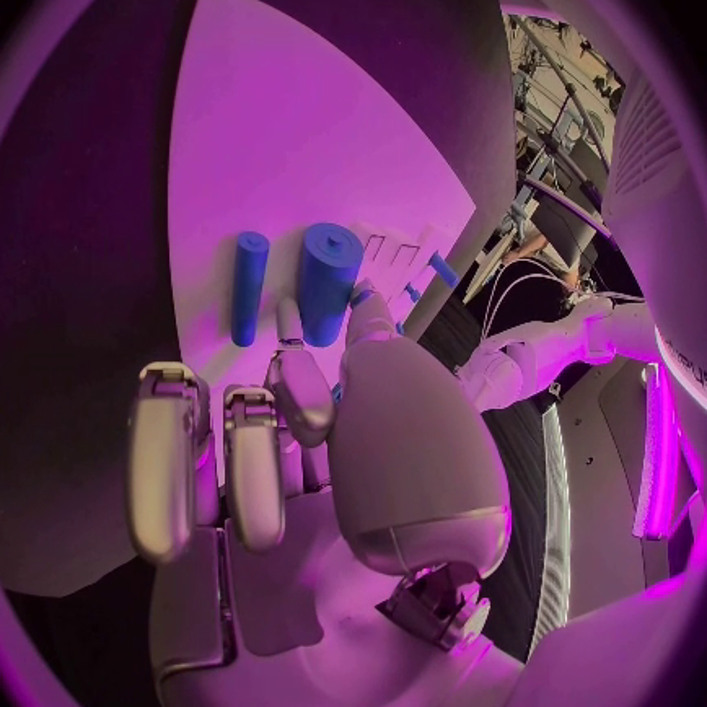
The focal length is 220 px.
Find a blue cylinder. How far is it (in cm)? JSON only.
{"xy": [251, 248], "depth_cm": 8.2}
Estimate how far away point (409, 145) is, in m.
0.11
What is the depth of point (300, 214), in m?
0.10
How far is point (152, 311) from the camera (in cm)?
7.7
